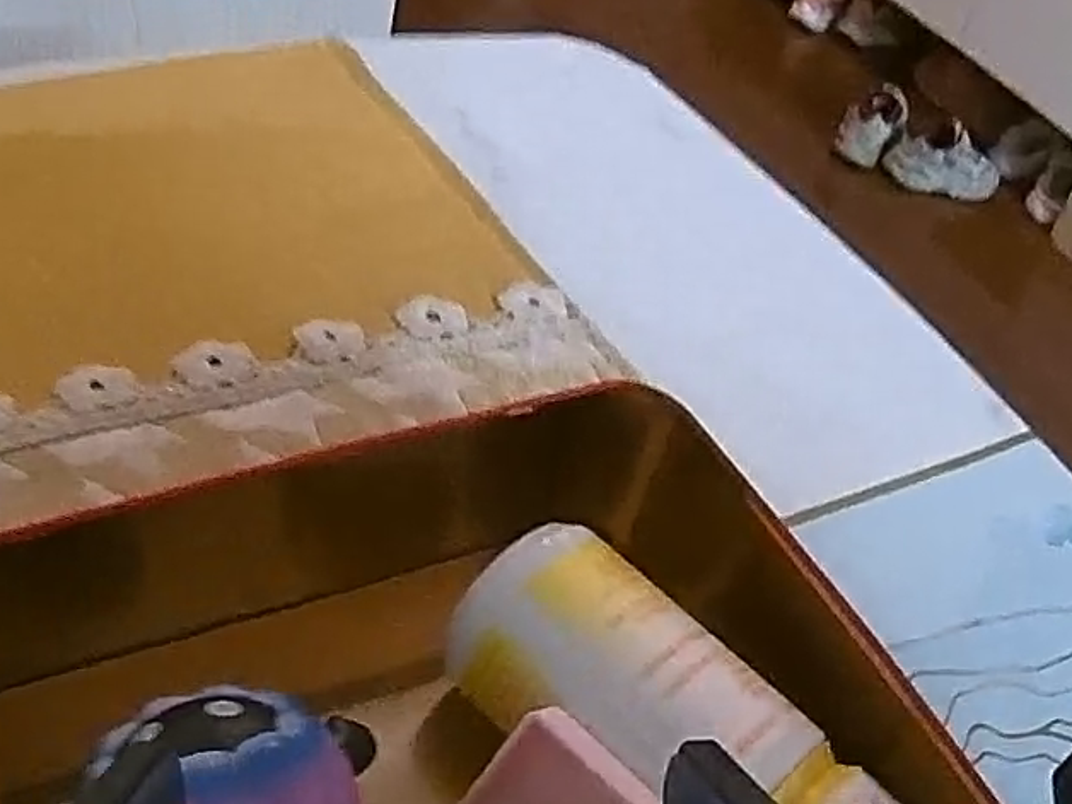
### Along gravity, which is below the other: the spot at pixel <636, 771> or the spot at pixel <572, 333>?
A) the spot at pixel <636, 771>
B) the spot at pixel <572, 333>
B

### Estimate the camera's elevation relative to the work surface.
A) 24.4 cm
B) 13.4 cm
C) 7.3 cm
A

